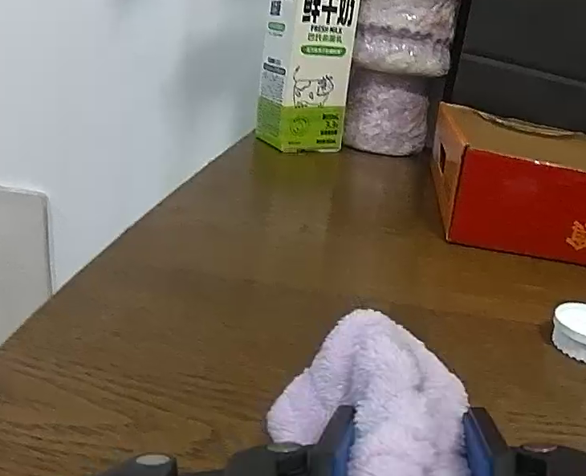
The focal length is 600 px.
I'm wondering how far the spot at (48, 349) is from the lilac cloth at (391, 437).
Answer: 18 centimeters
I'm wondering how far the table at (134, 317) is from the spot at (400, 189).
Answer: 31 centimeters
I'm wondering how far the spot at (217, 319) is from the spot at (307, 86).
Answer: 36 centimeters
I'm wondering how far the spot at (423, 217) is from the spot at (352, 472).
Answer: 37 centimeters
